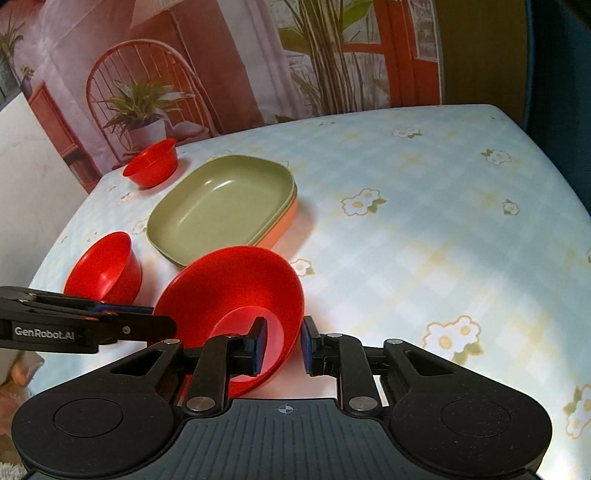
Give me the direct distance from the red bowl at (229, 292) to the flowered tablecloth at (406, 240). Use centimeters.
16.0
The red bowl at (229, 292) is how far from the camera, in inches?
8.3
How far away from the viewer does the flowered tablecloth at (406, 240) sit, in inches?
9.3
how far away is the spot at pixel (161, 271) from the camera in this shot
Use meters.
0.304
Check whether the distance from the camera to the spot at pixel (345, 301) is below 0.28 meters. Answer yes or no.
yes
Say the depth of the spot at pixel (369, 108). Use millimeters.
487
